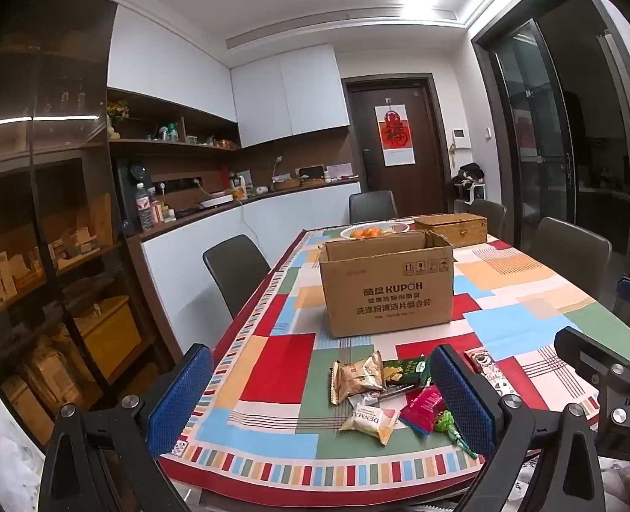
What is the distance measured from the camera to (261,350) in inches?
18.70

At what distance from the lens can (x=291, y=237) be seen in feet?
8.119

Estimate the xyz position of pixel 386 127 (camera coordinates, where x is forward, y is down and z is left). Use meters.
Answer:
(2.487, -1.377, -0.746)

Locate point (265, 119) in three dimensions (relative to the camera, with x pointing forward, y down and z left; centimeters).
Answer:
(217.1, -126.9, 46.1)

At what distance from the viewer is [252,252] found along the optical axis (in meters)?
1.288

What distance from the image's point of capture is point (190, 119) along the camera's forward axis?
166.9 centimetres

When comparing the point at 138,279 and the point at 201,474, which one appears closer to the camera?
the point at 201,474

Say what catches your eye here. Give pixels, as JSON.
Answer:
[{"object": "shelf cabinet", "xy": [46, 237]}]

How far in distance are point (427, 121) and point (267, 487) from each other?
3063mm

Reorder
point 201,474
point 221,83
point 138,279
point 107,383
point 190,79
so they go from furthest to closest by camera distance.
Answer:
point 221,83 → point 190,79 → point 138,279 → point 107,383 → point 201,474

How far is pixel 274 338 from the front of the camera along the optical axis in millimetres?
513

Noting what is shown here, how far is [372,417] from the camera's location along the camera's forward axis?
0.258 meters

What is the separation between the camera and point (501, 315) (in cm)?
41.5

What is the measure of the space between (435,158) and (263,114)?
1823 mm

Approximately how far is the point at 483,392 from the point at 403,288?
0.372 meters

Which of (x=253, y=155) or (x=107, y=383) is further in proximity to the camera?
(x=253, y=155)

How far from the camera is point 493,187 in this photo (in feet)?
6.391

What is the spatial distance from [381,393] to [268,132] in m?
2.372
